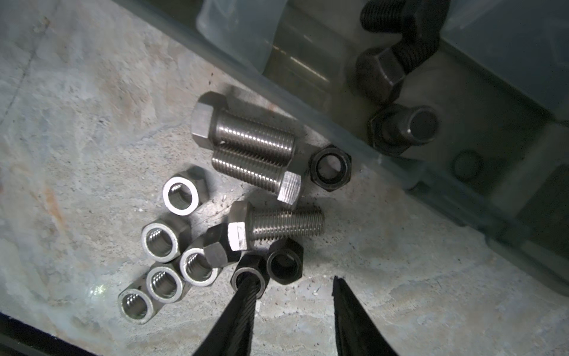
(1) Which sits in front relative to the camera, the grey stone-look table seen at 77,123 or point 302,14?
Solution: Point 302,14
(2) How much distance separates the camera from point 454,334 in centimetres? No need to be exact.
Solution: 12 centimeters
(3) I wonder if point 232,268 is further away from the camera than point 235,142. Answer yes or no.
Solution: Yes
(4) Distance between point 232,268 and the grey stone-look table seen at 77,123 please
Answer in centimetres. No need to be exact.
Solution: 13 centimeters
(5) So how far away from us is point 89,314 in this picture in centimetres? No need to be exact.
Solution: 14 centimeters
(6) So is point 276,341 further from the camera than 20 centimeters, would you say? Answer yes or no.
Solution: No
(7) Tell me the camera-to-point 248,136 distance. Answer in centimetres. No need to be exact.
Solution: 10 centimeters
